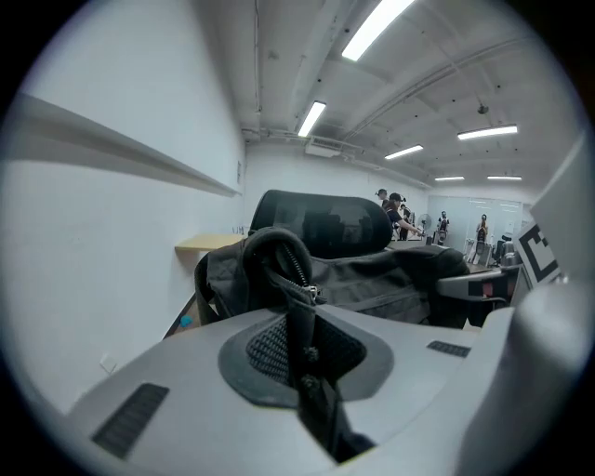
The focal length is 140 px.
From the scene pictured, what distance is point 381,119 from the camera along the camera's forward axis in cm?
251.5

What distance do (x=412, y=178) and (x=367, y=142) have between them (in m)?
2.271

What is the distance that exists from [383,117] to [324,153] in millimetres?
1839

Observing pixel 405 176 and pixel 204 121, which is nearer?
pixel 204 121

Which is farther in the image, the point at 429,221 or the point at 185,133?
the point at 429,221

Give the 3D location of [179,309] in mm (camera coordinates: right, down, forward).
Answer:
(-1189, 729, 1076)

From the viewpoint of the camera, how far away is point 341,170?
4.195 meters

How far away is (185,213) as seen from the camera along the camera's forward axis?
127.9cm

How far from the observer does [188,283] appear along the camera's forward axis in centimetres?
131.2

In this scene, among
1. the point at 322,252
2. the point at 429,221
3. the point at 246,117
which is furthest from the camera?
the point at 429,221

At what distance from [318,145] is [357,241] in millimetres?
3863

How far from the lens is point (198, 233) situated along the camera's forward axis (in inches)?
62.69

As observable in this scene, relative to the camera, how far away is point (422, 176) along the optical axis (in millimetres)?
4304

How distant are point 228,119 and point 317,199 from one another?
104.51 inches

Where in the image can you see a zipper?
[297, 269]

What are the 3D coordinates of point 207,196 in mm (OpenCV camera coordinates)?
(-1312, -588, 1802)

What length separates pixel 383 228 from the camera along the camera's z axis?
32.5cm

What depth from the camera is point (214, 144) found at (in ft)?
4.996
